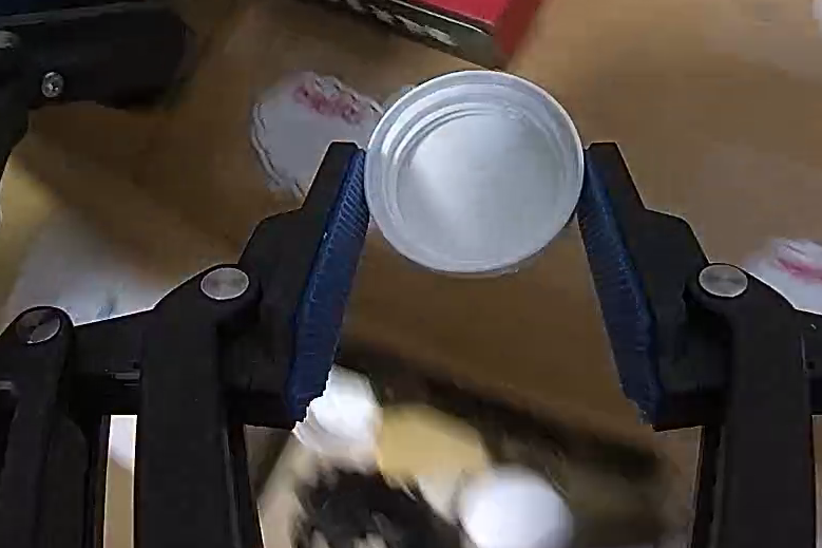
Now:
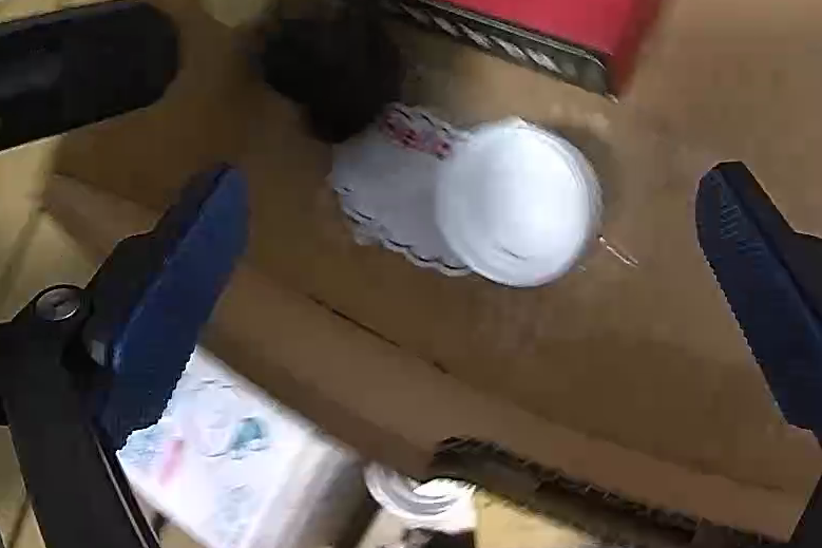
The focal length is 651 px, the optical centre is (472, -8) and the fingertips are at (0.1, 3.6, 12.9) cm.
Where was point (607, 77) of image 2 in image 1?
[493, 52]
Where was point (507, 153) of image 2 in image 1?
[405, 118]
